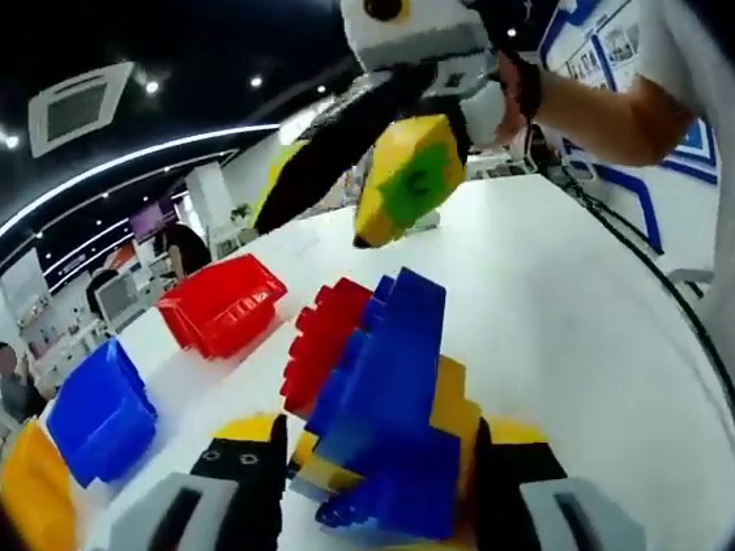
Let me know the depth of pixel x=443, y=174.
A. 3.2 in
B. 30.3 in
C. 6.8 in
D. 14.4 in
A
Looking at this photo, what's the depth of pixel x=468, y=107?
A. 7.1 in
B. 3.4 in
B
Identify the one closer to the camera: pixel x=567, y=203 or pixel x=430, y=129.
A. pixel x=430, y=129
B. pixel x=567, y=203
A
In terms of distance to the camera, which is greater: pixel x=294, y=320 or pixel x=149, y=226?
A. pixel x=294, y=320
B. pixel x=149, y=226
B
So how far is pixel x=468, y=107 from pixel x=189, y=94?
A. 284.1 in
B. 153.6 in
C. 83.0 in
B
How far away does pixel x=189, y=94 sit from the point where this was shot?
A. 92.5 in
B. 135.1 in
A
